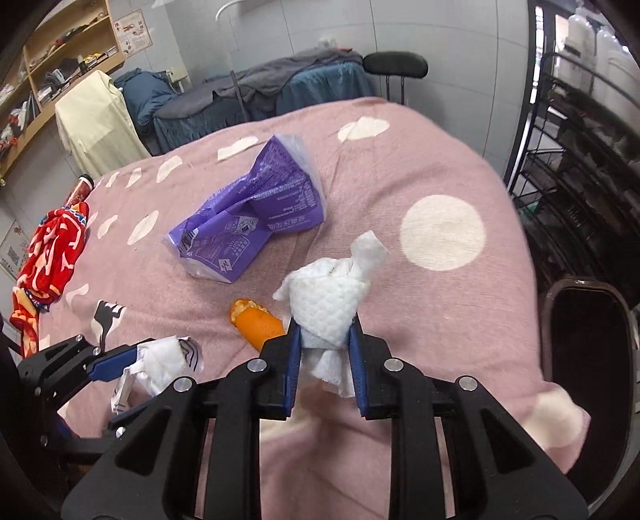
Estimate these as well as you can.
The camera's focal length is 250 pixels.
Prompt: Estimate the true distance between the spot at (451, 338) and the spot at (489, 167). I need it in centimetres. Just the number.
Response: 21.5

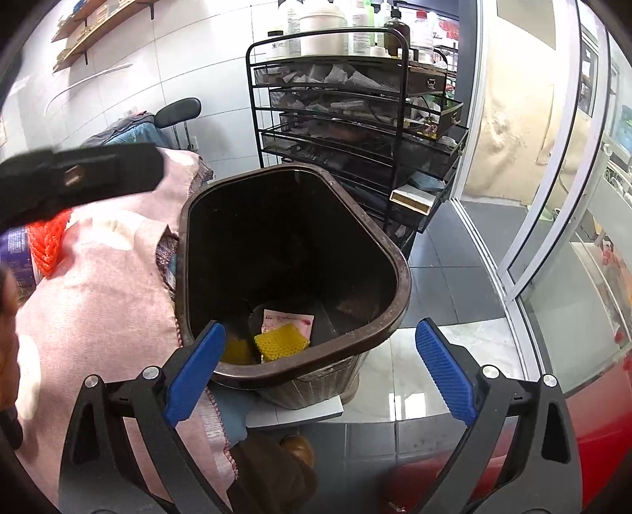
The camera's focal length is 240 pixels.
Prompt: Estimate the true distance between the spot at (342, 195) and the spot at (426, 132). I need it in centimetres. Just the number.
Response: 28.6

